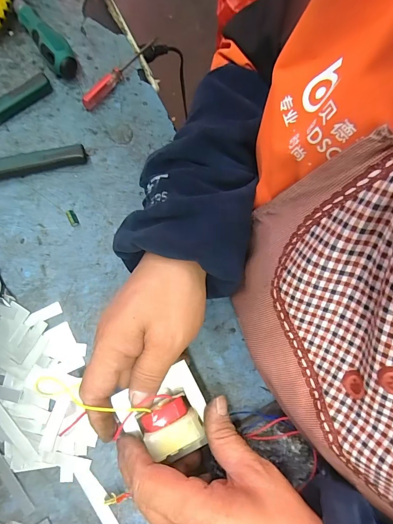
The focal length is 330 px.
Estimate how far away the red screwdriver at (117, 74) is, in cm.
36.7
